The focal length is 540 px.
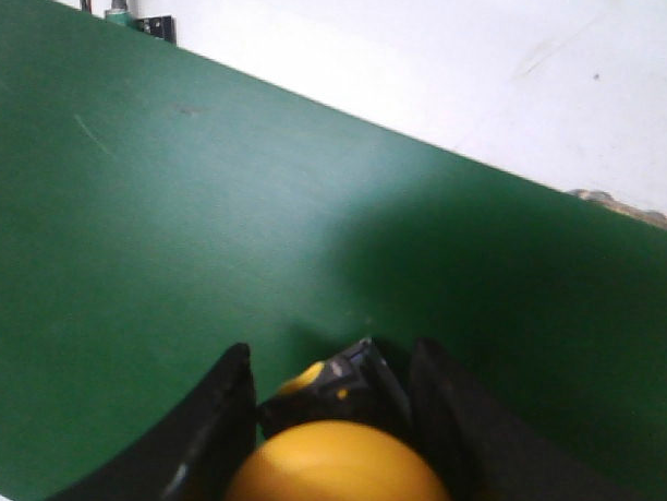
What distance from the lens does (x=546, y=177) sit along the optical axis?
216 mm

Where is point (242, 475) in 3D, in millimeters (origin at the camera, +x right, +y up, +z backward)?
(-15, -36, -87)

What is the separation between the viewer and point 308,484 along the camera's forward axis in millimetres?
82

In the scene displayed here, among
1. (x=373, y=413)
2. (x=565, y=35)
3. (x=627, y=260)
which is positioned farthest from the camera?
(x=565, y=35)

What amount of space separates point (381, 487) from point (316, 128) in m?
0.103

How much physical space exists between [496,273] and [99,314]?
0.119m

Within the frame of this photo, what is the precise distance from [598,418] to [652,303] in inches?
1.35

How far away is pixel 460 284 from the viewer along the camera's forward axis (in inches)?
6.03

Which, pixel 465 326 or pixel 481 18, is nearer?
pixel 465 326

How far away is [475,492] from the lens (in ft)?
0.242

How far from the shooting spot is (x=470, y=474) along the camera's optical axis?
0.076 metres

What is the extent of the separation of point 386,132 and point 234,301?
67 mm

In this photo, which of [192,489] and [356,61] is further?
[356,61]

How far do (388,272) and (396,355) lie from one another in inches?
0.94

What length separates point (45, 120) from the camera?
0.166 meters

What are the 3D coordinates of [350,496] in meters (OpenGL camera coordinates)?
(0.002, -0.036, -0.081)

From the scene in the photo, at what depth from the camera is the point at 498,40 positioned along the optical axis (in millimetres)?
218

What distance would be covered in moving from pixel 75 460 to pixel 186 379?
0.143ft

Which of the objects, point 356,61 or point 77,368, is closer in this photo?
point 77,368

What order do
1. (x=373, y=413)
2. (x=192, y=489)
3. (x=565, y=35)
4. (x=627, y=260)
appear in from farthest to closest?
(x=565, y=35)
(x=627, y=260)
(x=373, y=413)
(x=192, y=489)

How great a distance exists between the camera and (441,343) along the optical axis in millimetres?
154

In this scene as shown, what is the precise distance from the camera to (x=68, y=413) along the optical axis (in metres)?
0.167

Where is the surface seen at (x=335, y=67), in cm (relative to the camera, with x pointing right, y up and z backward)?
(0.1, 7.7, -22.5)
